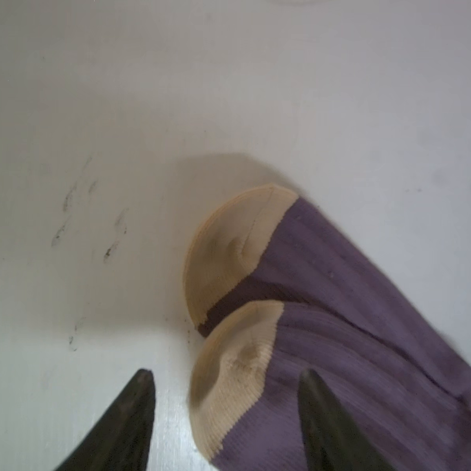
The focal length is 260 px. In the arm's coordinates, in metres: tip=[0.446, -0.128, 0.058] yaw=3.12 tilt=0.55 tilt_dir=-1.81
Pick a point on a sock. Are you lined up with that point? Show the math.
Sock: at (268, 249)
Spot straight below the gripper: (215, 349)
Error right in the image ≈ 0.026 m
Error up in the image ≈ 0.047 m
Image right, in the arm's axes = (cos(yaw), sin(yaw)) = (cos(3.12), sin(3.12)) = (-1.000, 0.022)
Image up, in the arm's axes = (-sin(yaw), cos(yaw)) = (-0.022, -1.000)
Move = error right × image right + error up × image up = 0.026 × (-1.000, 0.022) + 0.047 × (-0.022, -1.000) = (-0.027, -0.046) m
New position = tip + move = (0.446, -0.128) + (-0.027, -0.046) = (0.419, -0.174) m
Length of the move = √((-0.027)² + (-0.046)²) = 0.053 m
Lined up (within 0.02 m)? 0.053 ≥ 0.02, so no
